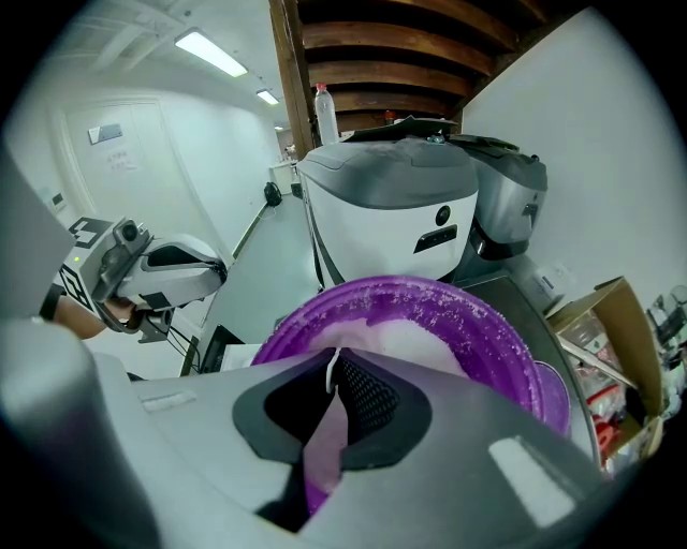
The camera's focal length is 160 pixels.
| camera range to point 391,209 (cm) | 30.9 |
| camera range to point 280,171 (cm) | 344.1 |
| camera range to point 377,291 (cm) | 11.8 |
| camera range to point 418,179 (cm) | 28.1 |
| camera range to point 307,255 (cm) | 189.9 |
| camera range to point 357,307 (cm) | 12.4 |
